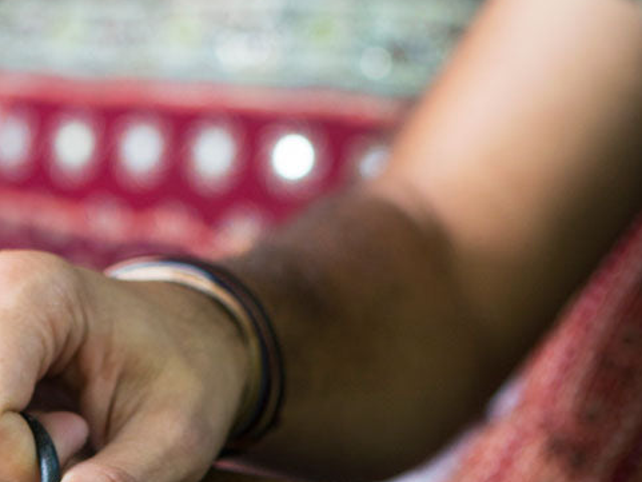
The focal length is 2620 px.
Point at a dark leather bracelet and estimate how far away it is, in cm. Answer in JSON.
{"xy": [246, 322], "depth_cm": 79.7}
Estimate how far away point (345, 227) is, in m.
0.907
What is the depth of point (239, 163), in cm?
107.8
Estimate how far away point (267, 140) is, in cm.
106.9
